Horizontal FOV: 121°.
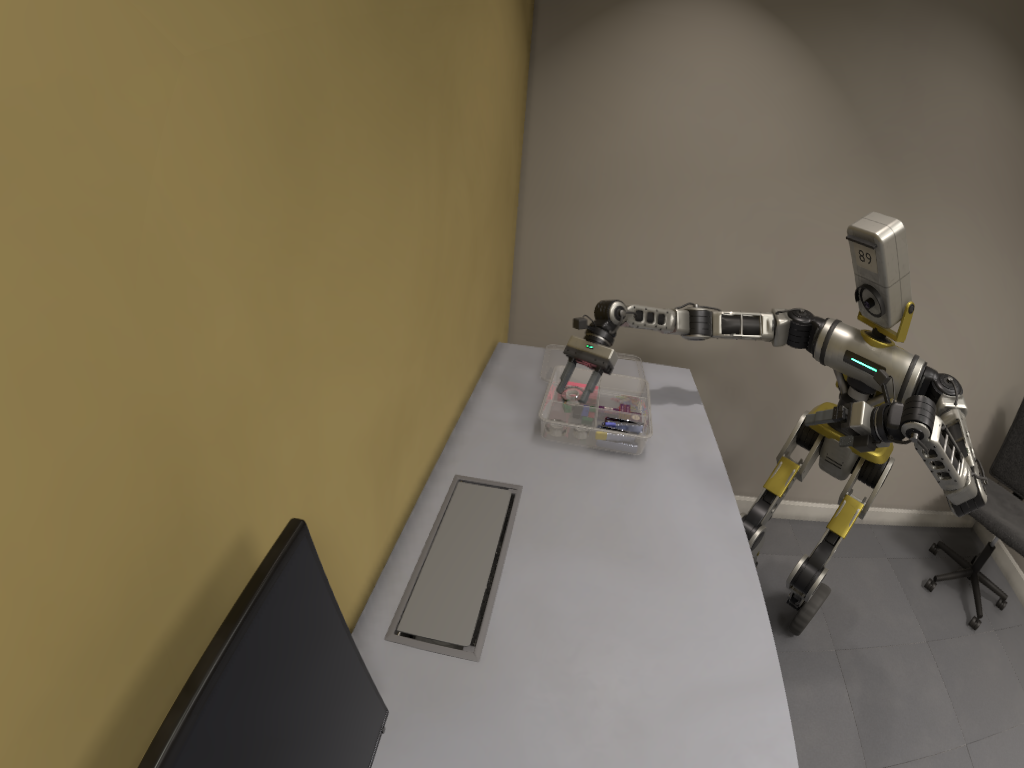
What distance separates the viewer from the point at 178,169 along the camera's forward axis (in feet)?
0.746

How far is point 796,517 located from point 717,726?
180.0 cm

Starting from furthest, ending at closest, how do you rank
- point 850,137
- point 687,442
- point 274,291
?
point 850,137, point 687,442, point 274,291

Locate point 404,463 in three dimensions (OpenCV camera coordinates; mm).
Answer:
(-177, 131, 780)

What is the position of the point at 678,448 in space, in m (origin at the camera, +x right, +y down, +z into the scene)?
(0.391, 0.151, 1.086)

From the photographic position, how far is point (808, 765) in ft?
3.016

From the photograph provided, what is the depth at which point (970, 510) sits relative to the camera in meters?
0.623

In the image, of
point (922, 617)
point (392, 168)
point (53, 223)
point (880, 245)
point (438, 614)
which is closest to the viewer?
point (53, 223)

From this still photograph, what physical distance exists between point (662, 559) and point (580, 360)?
48.9cm

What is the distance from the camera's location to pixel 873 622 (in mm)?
1368

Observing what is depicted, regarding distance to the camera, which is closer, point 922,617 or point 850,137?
point 850,137

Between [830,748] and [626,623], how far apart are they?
3.751 ft

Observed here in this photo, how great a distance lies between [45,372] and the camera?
0.525 feet

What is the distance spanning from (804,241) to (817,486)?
1.109 meters

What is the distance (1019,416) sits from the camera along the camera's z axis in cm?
132.3

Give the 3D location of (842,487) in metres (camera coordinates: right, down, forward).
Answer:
(1.523, 0.477, 1.840)

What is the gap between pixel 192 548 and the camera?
28.6 centimetres

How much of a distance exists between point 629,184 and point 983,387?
6.287ft

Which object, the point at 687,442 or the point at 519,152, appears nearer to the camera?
the point at 687,442

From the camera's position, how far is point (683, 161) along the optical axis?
1414mm

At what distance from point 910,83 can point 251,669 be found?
218.7 centimetres

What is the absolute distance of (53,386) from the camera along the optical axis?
16.6 cm

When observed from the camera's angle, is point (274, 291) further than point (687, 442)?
No
